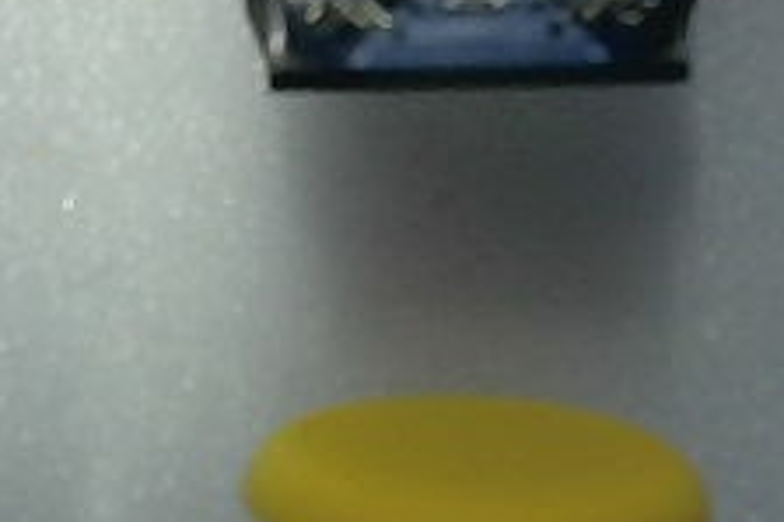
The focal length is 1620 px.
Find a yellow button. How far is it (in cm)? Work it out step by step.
Position in the image: (484, 492)
Edge pixels: (246, 490), (701, 490)
Apparent span = 701 - 246 = 455 px
Real span ~ 4.2 cm
Distance = focal length * real span / apparent span = 1620 * 4.2 / 455 = 15.0 cm
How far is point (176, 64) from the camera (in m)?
0.15
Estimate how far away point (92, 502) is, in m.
0.16
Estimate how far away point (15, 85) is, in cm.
15.6
